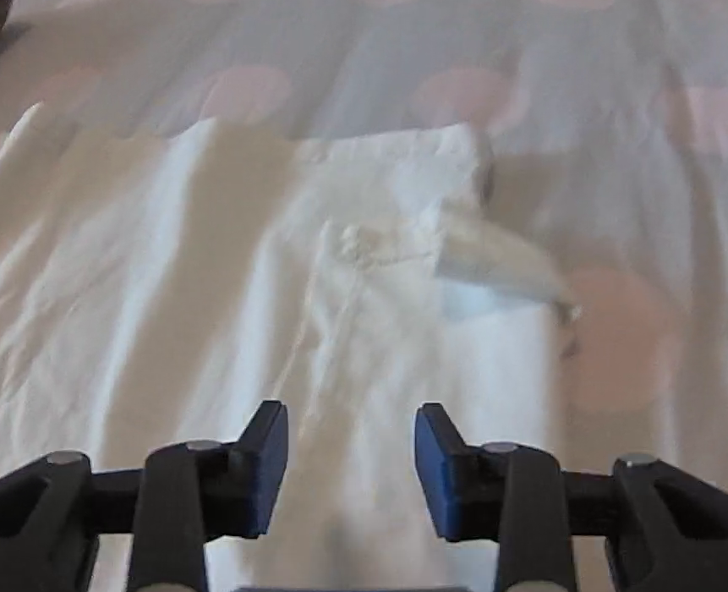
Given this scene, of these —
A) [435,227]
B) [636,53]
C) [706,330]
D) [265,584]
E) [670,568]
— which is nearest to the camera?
[670,568]

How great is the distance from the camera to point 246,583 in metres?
0.21

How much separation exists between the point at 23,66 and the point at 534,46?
41.4 cm

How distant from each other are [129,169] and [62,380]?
141mm

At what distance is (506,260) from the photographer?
0.899ft

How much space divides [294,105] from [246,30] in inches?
4.68

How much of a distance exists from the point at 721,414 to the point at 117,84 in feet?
1.41

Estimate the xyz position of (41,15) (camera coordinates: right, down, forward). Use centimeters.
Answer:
(-32.0, -27.6, 53.0)

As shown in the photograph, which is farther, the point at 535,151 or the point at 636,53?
the point at 636,53

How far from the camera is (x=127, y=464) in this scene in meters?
0.24

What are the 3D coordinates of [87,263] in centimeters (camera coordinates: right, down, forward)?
(-14.4, -1.6, 31.0)

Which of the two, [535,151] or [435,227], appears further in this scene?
[535,151]

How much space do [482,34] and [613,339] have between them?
0.852ft

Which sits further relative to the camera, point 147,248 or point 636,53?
point 636,53

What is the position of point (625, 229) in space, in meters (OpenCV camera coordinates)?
(0.128, -0.032, 0.294)

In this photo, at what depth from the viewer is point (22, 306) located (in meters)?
0.30

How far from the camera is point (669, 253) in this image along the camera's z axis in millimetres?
282

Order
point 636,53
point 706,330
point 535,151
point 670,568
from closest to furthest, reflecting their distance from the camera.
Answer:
point 670,568 → point 706,330 → point 535,151 → point 636,53

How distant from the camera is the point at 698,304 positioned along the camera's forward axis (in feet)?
0.86

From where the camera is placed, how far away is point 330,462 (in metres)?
0.24

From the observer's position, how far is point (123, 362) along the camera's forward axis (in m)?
0.27

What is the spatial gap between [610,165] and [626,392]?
0.458 feet

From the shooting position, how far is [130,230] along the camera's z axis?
0.32 meters
